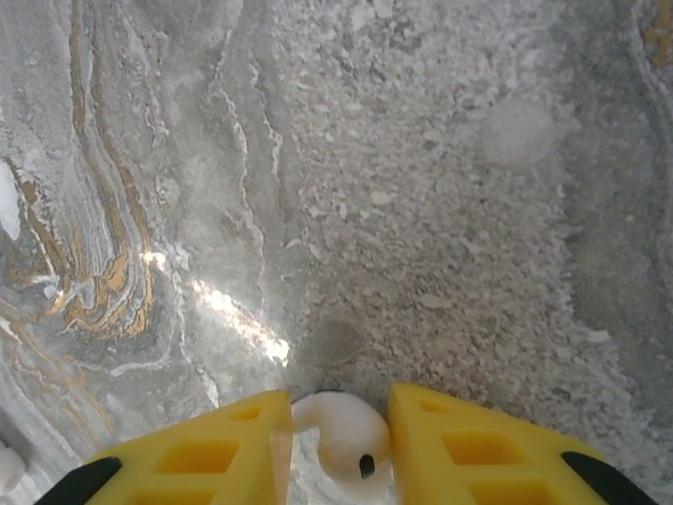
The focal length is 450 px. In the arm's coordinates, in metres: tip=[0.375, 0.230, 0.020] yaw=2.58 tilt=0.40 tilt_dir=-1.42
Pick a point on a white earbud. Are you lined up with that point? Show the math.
White earbud: pixel (354, 450)
Going straight down, the gripper lands at: (340, 408)
Error right in the picture: about 0.005 m
Error up in the picture: about -0.005 m
Picture right, in the arm's axes = (cos(yaw), sin(yaw)) = (cos(2.58), sin(2.58)) = (-0.846, 0.533)
Picture up, in the arm's axes = (-sin(yaw), cos(yaw)) = (-0.533, -0.846)
Move = error right * picture right + error up * picture up = 0.005 * (-0.846, 0.533) + (-0.005) * (-0.533, -0.846) = (-0.002, 0.007) m
New position = tip + move = (0.375, 0.230) + (-0.002, 0.007) = (0.373, 0.237) m
Length of the move = sqrt((-0.002)^2 + 0.007^2) = 0.007 m
Lined up (within 0.02 m)? 0.007 < 0.02, so yes
